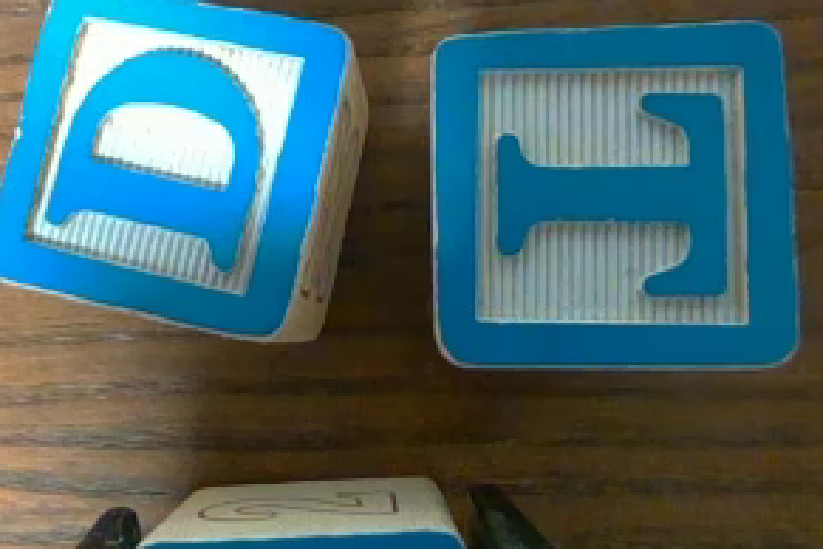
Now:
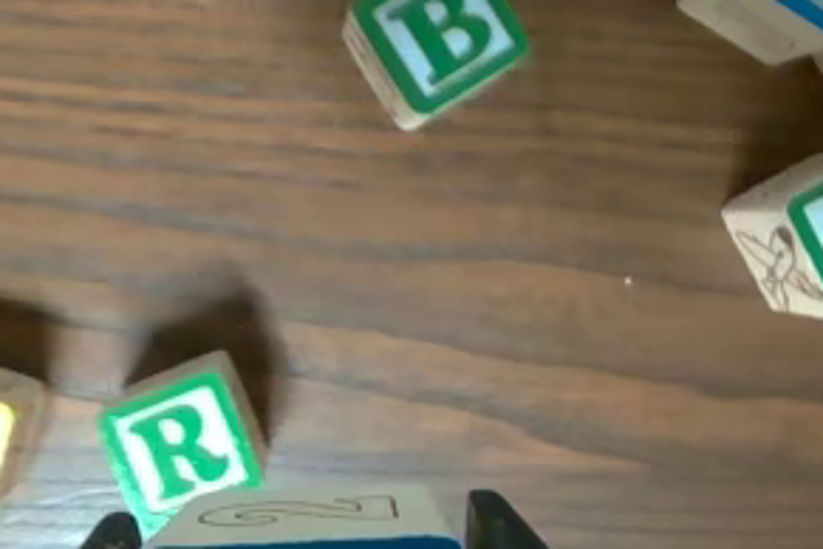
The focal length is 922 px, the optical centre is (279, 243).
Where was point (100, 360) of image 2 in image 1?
out of view
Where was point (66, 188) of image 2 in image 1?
out of view
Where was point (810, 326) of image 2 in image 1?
out of view
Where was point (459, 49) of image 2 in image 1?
out of view
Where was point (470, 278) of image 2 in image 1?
out of view
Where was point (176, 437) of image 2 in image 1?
out of view
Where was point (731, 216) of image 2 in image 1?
out of view
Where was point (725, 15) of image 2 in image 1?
out of view
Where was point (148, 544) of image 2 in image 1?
on the gripper
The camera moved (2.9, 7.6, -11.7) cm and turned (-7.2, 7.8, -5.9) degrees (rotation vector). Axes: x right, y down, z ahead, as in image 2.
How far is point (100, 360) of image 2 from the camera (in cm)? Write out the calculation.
Match in image 1: out of view, so can't triangulate
Depth: about 23.2 cm
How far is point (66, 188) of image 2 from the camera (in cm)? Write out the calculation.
Match in image 1: out of view, so can't triangulate
Depth: about 23.1 cm
